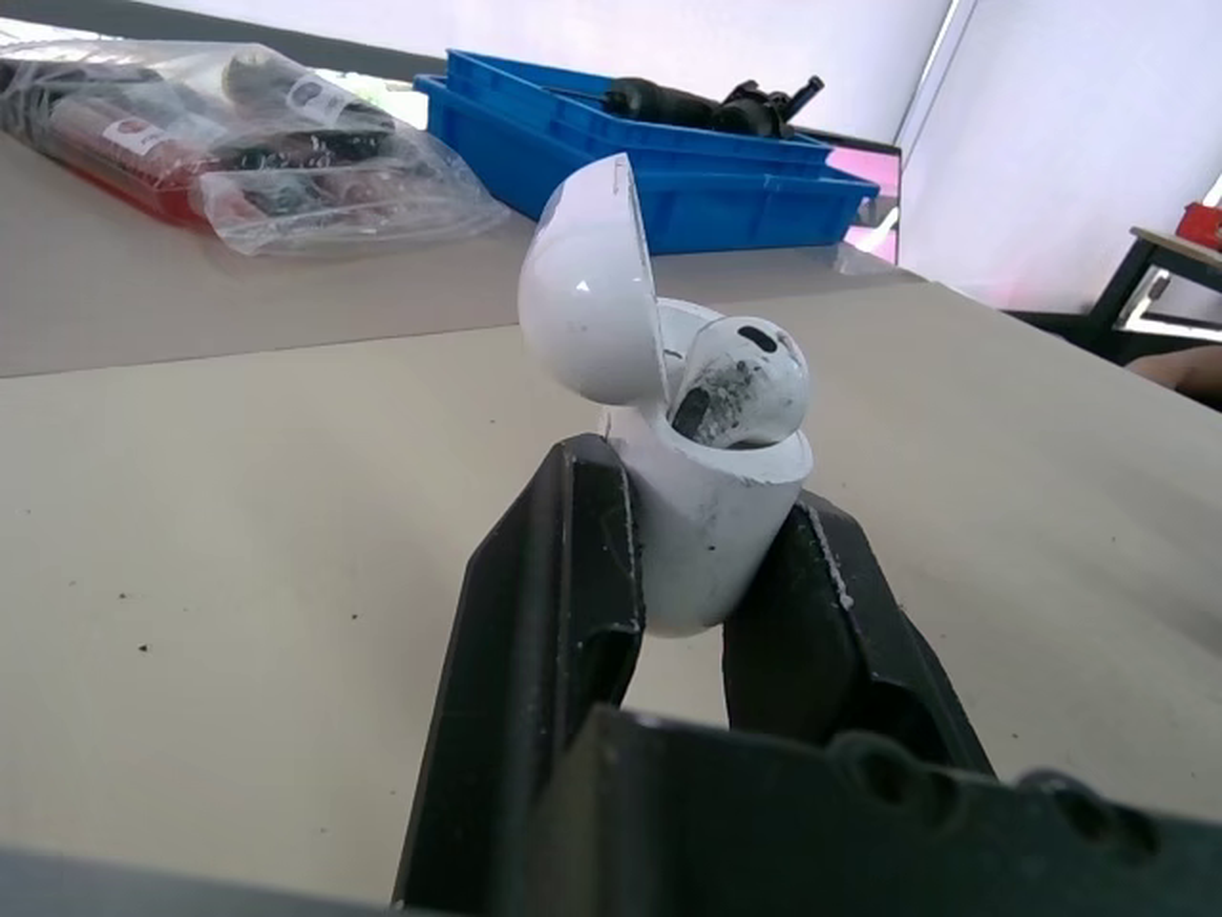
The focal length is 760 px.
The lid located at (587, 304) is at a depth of 0.07 meters.
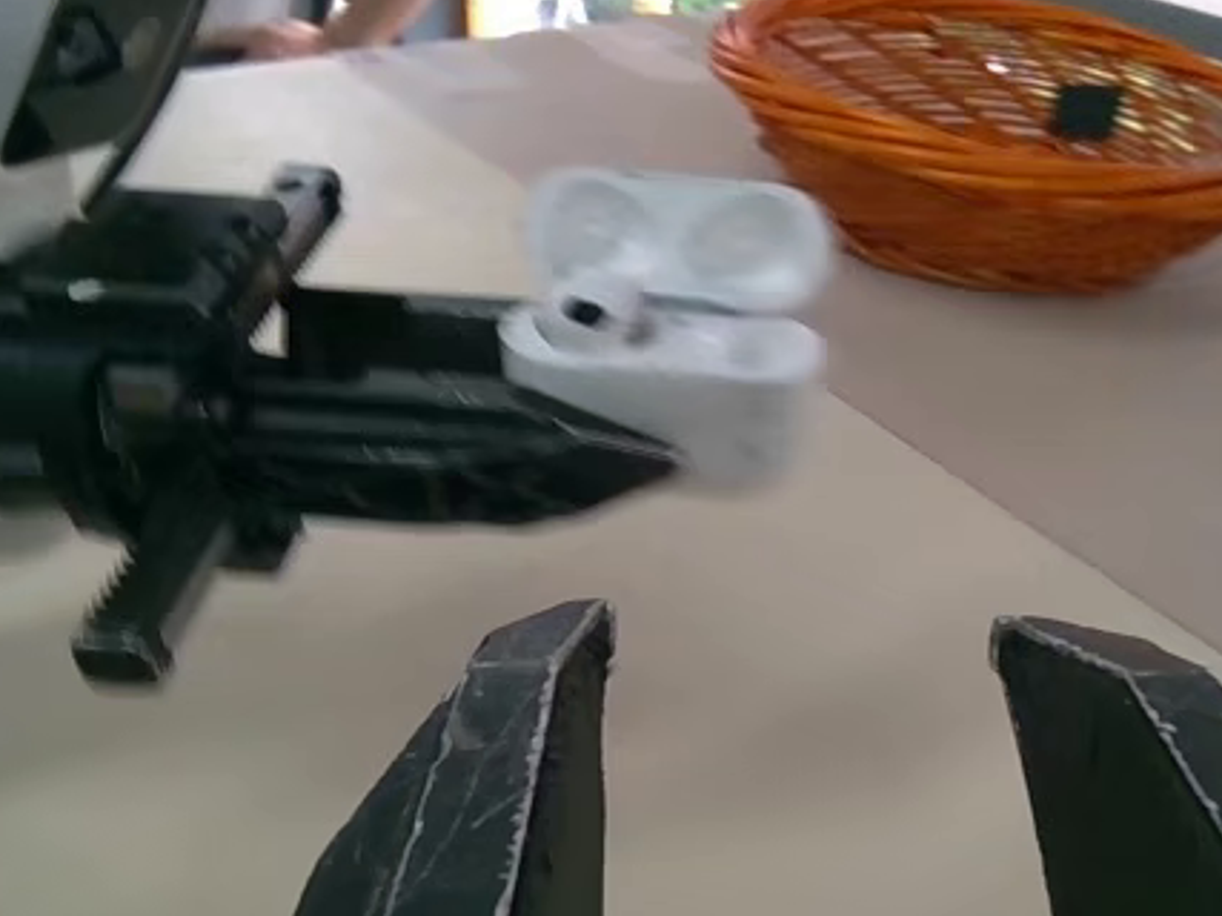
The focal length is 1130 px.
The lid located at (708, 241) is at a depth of 0.19 meters.
